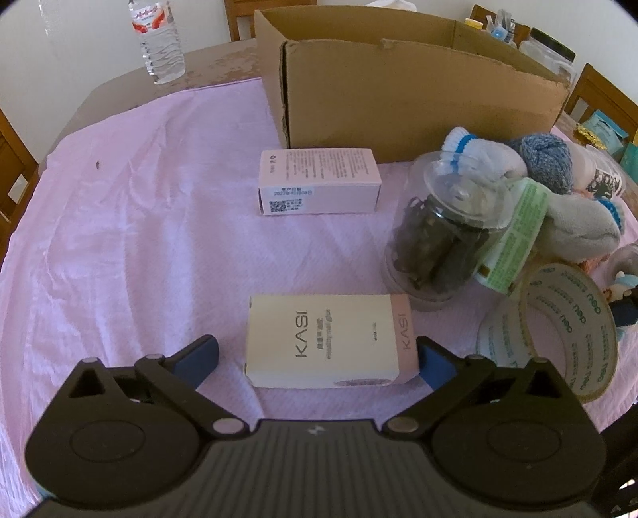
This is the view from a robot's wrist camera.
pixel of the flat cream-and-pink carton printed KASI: [327, 347]
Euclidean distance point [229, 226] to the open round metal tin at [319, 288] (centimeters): No open round metal tin in this image
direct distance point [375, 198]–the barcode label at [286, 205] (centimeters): 5.7
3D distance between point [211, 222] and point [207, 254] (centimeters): 2.7
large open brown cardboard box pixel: [419, 92]
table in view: 1
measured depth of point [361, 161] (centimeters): 18.5
